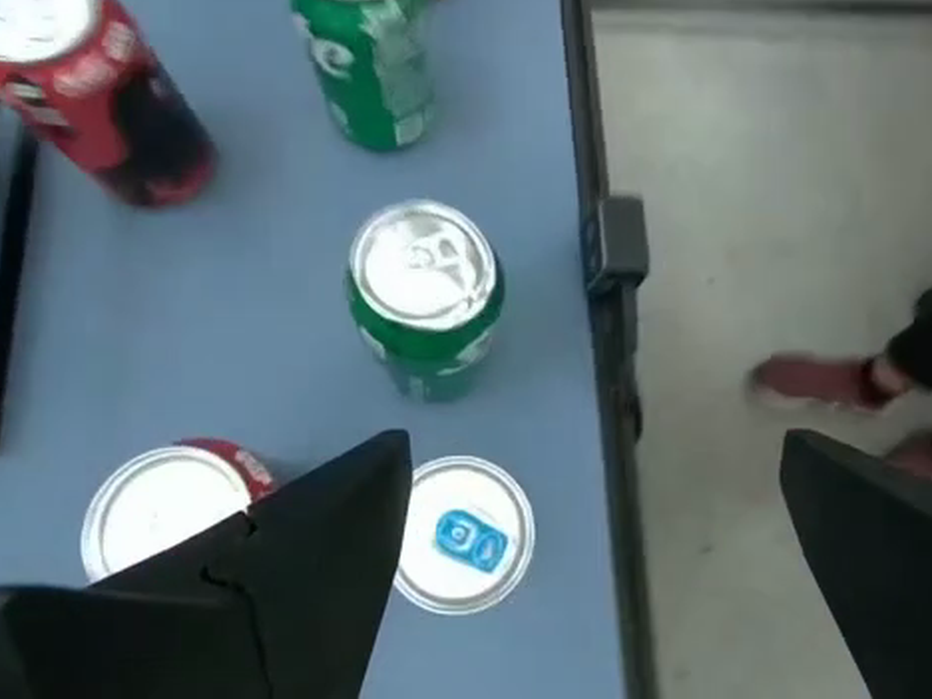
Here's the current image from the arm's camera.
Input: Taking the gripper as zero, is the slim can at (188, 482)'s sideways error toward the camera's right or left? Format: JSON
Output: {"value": "left"}
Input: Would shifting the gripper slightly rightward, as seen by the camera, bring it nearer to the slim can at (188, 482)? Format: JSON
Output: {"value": "no"}
